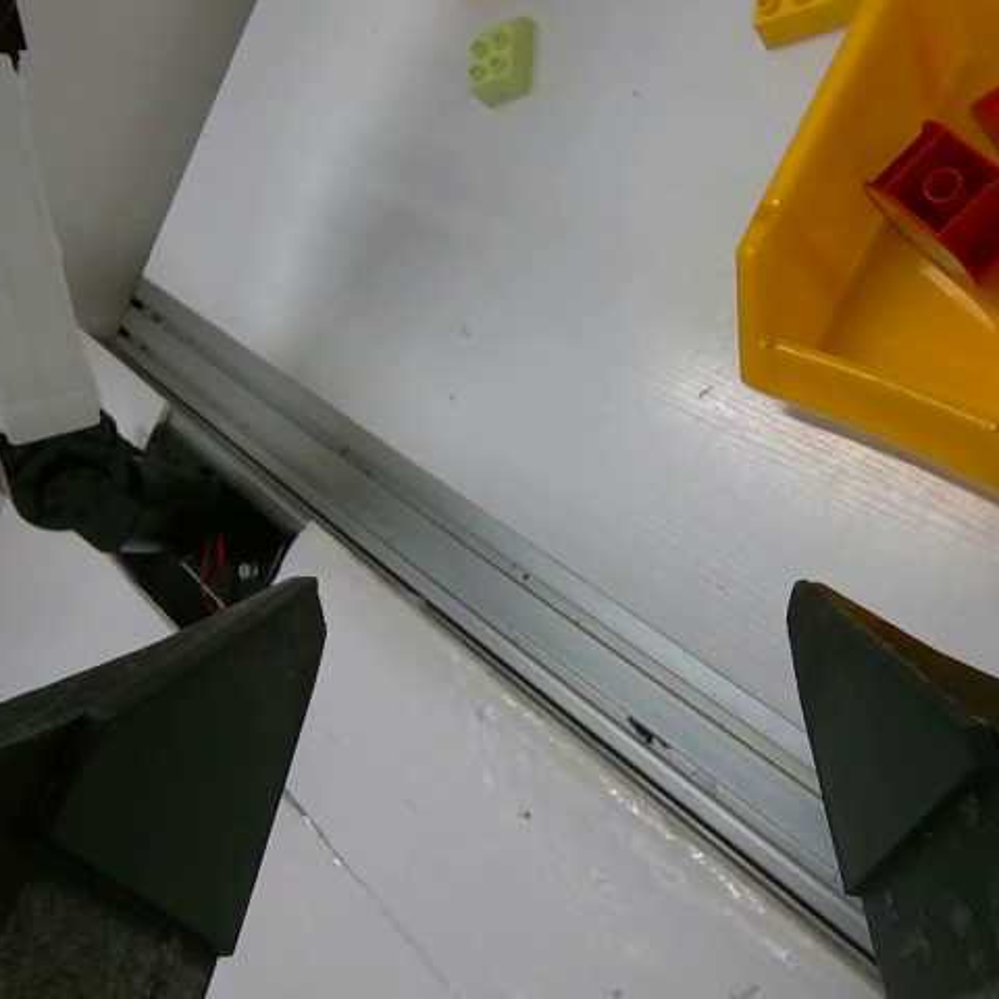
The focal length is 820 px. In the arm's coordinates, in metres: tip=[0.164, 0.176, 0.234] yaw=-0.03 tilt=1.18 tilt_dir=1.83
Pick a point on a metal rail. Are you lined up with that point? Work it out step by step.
Metal rail: at (525, 583)
Where the gripper would land if lowered straight down: (877, 641)
Error right in the image ≈ -0.181 m
Error up in the image ≈ 0.034 m
Image right, in the arm's axes = (cos(yaw), sin(yaw)) = (cos(-0.03), sin(-0.03)) = (1.000, -0.030)
Image up, in the arm's axes = (-sin(yaw), cos(yaw)) = (0.030, 1.000)
Move = error right × image right + error up × image up = -0.181 × (1.000, -0.030) + 0.034 × (0.030, 1.000) = (-0.180, 0.039) m
Target = tip + move = (0.164, 0.176) + (-0.180, 0.039) = (-0.016, 0.215) m
Length of the move = √((-0.180)² + 0.039²) = 0.184 m
Lined up (within 0.02 m)? 0.184 ≥ 0.02, so no
